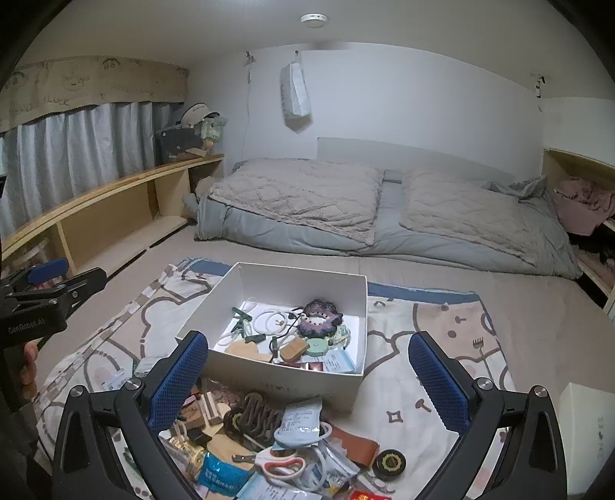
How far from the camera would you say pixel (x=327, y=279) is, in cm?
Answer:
About 52.9 cm from the camera.
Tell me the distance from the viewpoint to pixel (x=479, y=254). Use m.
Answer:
Looks like 0.755 m.
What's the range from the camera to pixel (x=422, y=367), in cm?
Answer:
That's 9.1 cm.
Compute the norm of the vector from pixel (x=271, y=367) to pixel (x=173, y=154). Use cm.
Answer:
About 128.4 cm apart.
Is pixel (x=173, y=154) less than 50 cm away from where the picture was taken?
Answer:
No
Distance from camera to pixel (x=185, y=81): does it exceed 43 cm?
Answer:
Yes
